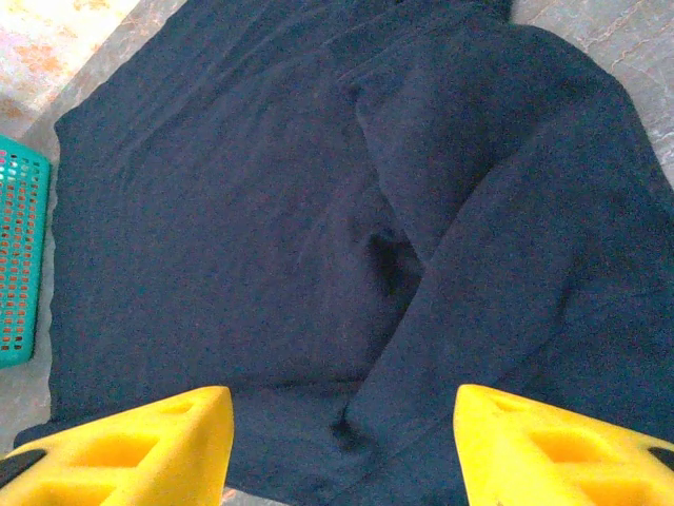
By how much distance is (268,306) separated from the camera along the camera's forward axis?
28.8 centimetres

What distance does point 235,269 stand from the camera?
0.314 m

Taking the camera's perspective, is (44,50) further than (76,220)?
Yes

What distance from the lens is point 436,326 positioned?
0.193 m

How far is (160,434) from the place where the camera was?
0.069 meters

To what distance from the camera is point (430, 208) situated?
0.196 metres

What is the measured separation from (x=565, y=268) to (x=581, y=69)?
0.088 metres

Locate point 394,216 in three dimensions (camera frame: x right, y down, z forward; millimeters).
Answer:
(30, -18, 230)

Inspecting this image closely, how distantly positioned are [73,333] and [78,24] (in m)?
0.388

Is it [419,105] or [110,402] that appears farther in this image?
[110,402]

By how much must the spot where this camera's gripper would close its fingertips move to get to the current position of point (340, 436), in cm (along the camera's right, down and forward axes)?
(-0.1, 6.4, 12.4)

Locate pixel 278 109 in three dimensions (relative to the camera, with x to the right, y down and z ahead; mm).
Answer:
(-47, -106, 309)

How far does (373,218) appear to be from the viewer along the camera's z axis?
24.2 centimetres

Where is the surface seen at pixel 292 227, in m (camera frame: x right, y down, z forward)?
(-0.034, -0.015, 0.284)

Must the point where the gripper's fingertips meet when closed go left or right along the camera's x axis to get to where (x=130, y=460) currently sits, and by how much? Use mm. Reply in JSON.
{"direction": "left", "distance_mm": 38}

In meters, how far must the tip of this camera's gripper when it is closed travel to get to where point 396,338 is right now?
0.115

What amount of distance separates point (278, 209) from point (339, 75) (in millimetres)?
101

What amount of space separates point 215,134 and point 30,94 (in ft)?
1.528

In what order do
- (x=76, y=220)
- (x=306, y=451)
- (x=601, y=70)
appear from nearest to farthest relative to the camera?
(x=601, y=70)
(x=306, y=451)
(x=76, y=220)

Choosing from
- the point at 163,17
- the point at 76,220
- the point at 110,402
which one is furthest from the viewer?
the point at 76,220

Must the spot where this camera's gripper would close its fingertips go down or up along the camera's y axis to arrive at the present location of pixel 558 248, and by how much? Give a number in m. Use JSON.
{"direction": "up", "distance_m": 0.036}

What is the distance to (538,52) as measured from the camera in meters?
0.185

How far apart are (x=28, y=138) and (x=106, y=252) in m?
0.372

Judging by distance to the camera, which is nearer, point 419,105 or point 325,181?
point 419,105

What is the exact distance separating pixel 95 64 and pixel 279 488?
560 millimetres

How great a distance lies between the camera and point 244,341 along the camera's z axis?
0.972 feet

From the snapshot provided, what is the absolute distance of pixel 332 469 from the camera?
240 mm
